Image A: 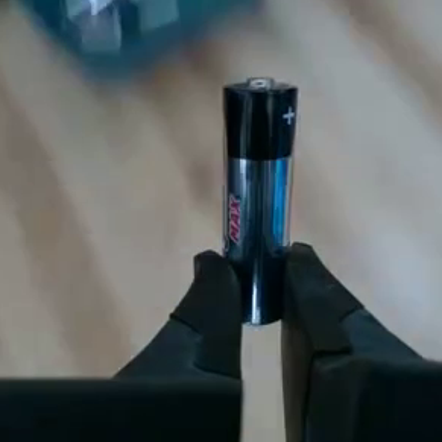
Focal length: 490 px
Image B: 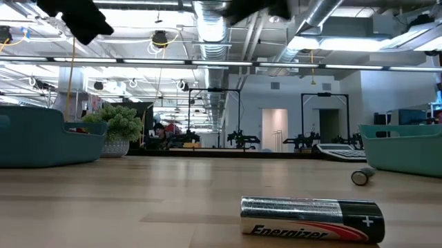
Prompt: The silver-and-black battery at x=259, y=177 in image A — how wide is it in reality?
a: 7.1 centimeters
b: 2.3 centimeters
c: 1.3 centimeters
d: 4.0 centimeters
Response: c: 1.3 centimeters

